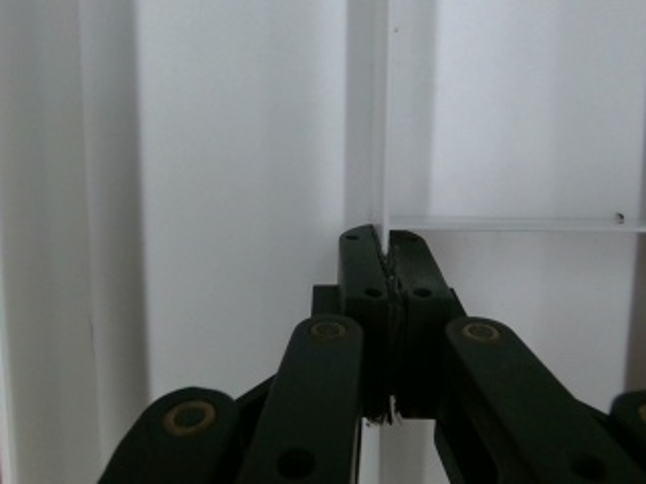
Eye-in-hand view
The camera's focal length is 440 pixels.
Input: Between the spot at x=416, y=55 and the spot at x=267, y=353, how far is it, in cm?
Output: 13.5 cm.
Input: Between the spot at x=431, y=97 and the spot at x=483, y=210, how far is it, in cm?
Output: 4.9 cm.
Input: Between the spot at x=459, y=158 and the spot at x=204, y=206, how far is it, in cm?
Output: 10.4 cm.
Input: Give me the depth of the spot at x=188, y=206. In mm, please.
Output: 182 mm.
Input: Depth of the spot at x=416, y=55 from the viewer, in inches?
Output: 6.6 in.
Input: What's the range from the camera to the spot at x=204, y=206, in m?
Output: 0.182 m.
